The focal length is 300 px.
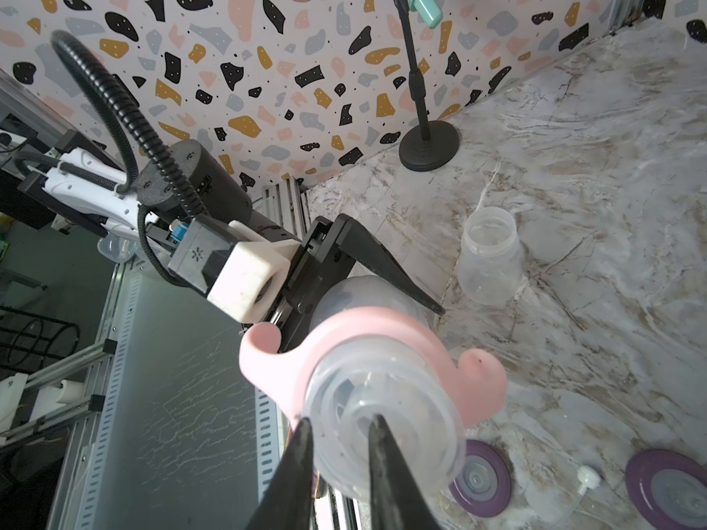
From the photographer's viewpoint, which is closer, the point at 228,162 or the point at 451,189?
the point at 451,189

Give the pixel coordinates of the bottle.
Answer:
[421,431]

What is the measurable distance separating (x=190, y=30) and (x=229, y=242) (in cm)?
52.0

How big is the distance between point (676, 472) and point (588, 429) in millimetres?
65

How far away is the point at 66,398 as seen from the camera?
64.0 cm

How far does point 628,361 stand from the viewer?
1.149 feet

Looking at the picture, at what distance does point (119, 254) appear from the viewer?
764 mm

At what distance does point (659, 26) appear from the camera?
0.538 meters

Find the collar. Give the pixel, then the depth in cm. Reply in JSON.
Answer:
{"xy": [365, 330], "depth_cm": 11.2}

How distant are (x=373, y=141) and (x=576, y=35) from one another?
44.7cm

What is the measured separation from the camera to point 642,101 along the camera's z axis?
485 millimetres

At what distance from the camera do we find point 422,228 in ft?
1.718

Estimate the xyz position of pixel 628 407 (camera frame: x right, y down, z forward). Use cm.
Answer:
(29.7, 14.4, 33.3)

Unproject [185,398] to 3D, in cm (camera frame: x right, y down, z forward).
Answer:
(-31.1, 23.0, 53.6)

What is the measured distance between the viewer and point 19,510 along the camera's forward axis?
0.639 m

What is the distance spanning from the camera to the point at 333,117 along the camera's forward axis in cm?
63.2

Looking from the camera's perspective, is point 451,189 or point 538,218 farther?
point 451,189

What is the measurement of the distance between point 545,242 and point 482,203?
11.1 centimetres

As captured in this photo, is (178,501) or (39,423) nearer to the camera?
(178,501)
